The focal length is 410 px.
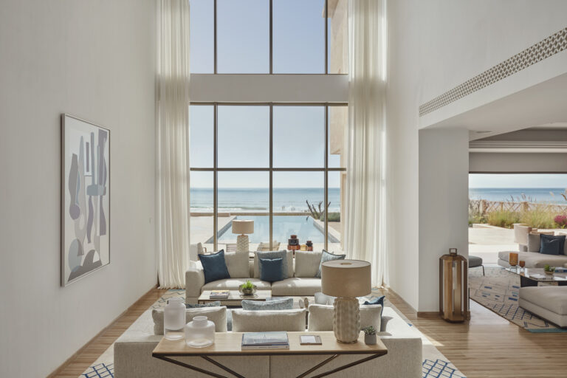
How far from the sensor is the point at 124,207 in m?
6.52

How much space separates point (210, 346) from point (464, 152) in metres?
5.01

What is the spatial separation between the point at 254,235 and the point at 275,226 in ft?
1.62

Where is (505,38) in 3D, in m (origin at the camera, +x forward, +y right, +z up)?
(4.04, 2.19, 1.49)

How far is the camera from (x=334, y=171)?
28.7 feet

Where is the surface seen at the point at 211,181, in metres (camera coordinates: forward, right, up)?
(8.73, -1.53, 0.17)

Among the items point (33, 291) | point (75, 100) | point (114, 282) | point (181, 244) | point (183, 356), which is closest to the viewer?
point (183, 356)

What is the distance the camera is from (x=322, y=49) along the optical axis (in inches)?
346

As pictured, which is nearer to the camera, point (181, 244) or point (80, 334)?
point (80, 334)

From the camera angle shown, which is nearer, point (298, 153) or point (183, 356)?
point (183, 356)

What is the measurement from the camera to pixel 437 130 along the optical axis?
6.44 m

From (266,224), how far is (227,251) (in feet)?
3.36

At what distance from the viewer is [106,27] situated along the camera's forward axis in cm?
583

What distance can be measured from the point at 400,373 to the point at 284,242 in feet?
17.3

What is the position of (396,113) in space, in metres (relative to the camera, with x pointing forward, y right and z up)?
(7.68, 2.12, 1.42)

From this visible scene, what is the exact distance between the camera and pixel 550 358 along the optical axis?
4.84 metres

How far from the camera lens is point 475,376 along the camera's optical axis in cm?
439

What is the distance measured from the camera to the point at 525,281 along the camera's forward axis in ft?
24.2

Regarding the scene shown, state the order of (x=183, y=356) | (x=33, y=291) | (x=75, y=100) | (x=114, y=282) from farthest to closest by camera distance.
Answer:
(x=114, y=282)
(x=75, y=100)
(x=33, y=291)
(x=183, y=356)

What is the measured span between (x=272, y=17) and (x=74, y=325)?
23.2ft

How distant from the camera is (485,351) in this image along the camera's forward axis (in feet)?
16.8

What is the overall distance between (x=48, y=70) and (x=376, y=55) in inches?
242

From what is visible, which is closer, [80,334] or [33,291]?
[33,291]
